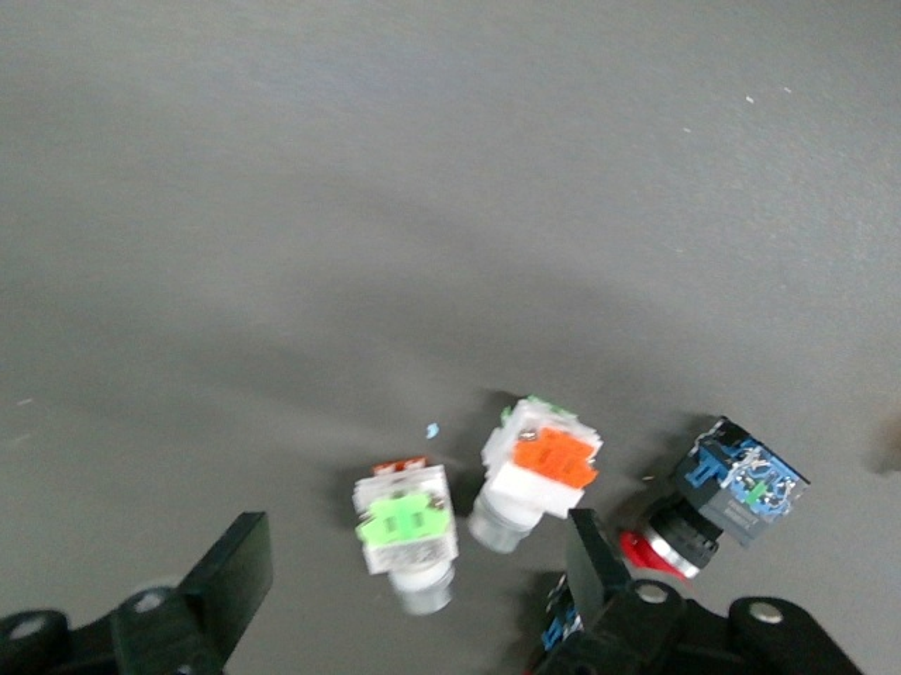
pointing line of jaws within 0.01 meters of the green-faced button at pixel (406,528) no
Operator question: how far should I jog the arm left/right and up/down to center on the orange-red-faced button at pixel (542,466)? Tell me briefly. About 0.045 meters to the right and 0.009 meters up.
